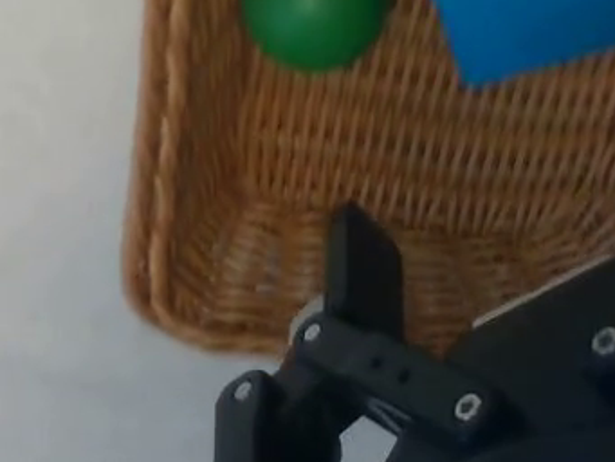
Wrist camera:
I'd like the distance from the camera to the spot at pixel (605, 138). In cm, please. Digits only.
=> 37.7
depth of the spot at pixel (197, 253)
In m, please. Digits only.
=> 0.383
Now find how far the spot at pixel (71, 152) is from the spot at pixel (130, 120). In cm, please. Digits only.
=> 2.8
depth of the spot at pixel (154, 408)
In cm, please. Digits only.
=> 51.8
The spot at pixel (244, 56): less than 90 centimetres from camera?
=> yep
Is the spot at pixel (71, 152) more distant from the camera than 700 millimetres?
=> nope
